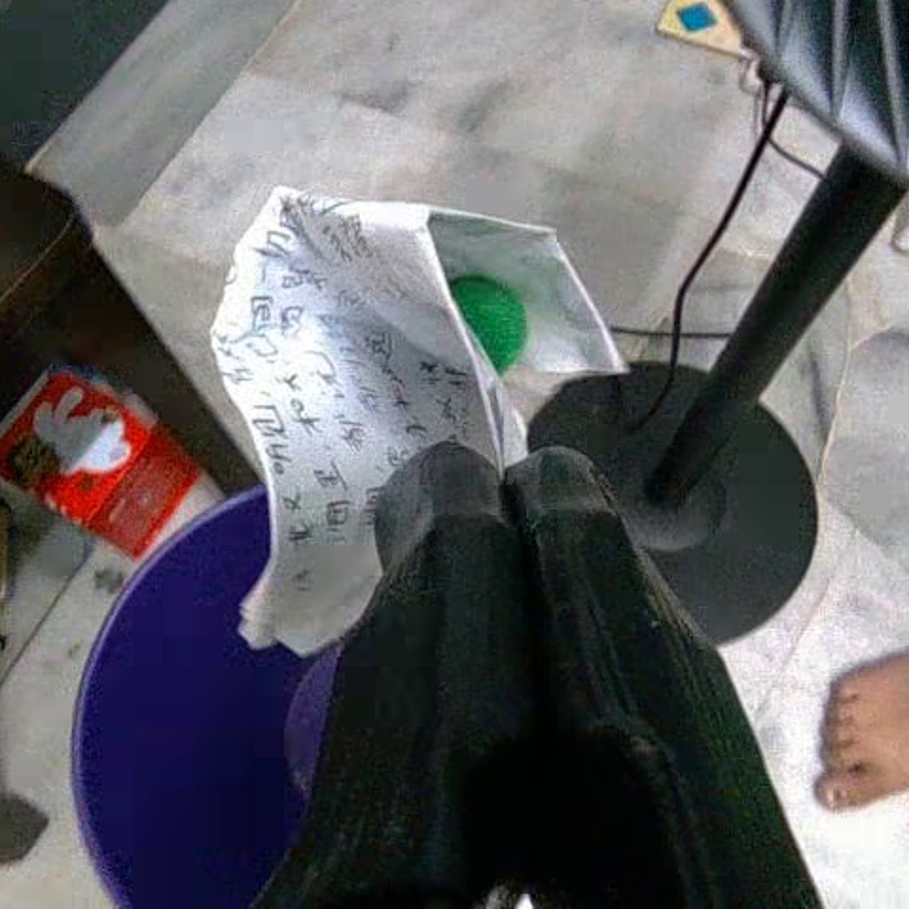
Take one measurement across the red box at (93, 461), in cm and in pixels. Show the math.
True span ≈ 10.8 cm
Endpoints: (61, 511), (128, 408)
Apparent span = √((128 - 61)² + (511 - 408)²) = 123 px
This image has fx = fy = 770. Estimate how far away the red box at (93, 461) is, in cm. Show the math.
Depth = focal length · true span / apparent span = 770 · 10.8 / 123 = 67.6 cm
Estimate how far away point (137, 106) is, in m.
0.98
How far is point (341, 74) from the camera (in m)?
0.97
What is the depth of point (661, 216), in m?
0.87
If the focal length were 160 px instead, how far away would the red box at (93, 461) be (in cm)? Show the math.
Depth = focal length · true span / apparent span = 160 · 10.8 / 123 = 14.0 cm
